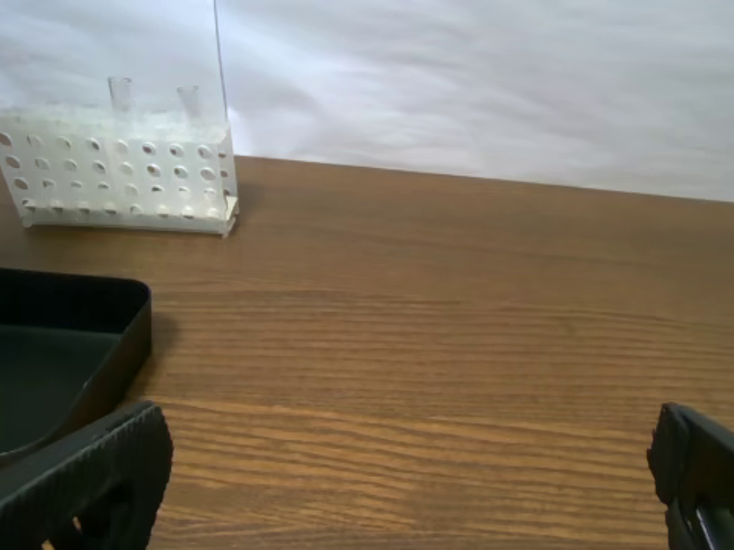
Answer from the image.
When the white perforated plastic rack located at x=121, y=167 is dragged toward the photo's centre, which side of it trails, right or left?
left
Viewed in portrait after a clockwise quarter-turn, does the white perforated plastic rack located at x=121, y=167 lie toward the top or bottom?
top
